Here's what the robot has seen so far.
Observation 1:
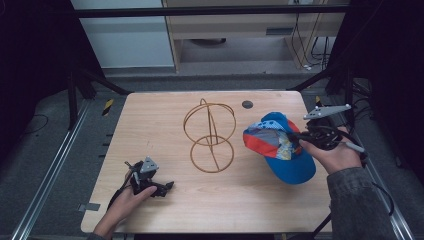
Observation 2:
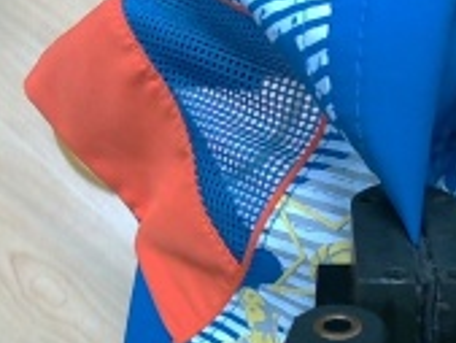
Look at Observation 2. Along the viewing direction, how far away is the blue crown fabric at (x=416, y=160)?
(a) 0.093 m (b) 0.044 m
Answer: (a)
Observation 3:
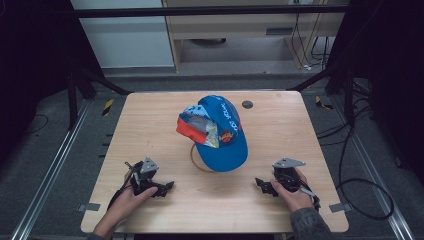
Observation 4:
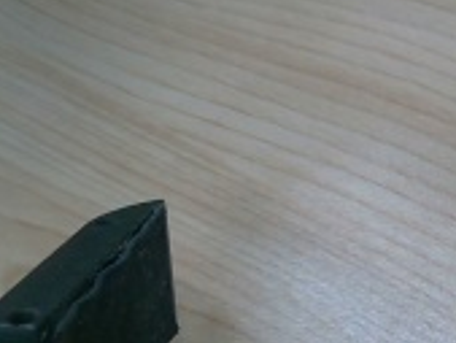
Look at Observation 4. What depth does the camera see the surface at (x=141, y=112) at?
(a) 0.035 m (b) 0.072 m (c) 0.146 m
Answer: (c)
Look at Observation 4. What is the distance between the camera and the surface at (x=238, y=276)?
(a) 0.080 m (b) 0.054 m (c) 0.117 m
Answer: (c)
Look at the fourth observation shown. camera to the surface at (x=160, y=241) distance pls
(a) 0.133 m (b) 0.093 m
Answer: (b)
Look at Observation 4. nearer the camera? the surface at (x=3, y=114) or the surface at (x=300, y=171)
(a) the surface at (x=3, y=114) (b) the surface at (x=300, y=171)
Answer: (b)
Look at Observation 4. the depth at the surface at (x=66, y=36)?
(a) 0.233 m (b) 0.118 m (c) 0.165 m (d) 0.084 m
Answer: (c)
